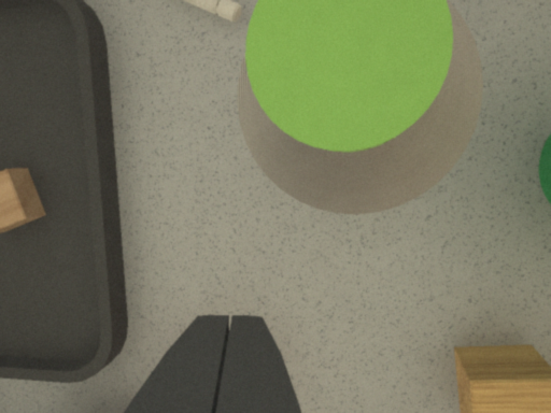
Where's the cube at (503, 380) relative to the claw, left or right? Right.
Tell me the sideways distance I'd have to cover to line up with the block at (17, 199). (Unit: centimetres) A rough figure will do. 13 centimetres to the left.
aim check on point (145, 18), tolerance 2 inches No.
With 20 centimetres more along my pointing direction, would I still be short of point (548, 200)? No.
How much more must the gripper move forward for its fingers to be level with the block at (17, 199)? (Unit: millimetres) Roughly 129 millimetres.
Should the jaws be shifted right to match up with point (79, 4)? No.
